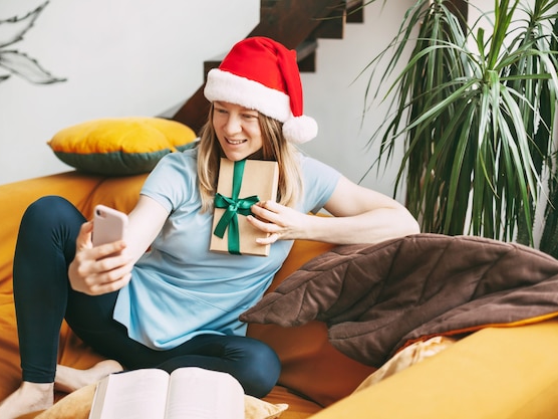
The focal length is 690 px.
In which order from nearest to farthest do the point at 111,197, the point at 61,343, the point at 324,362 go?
the point at 324,362 → the point at 61,343 → the point at 111,197

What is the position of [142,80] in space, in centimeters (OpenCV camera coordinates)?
(-62, -59, 312)

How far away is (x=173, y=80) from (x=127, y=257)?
208 centimetres

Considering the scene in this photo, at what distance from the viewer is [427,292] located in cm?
133

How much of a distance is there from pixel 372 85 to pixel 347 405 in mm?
2103

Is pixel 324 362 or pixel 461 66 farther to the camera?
pixel 461 66

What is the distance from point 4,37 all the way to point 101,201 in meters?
1.11

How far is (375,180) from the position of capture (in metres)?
2.81

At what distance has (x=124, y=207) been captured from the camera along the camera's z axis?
85.1 inches

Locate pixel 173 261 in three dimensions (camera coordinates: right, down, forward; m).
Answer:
(-0.25, 0.12, 1.62)

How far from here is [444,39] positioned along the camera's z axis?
196 centimetres

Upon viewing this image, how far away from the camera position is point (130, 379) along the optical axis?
1163mm

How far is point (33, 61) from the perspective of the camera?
2915 mm

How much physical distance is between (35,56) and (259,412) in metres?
2.17

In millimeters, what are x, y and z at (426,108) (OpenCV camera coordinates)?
(373, -257, 1741)

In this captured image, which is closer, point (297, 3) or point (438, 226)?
point (438, 226)

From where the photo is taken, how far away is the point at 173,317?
158 centimetres

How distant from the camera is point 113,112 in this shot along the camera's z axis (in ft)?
10.2

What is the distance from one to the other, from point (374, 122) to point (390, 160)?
0.58ft

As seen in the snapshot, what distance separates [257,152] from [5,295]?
37.5 inches

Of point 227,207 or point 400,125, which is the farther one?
point 400,125

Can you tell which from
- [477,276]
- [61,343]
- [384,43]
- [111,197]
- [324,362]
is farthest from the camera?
[384,43]

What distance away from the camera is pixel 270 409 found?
1305 millimetres
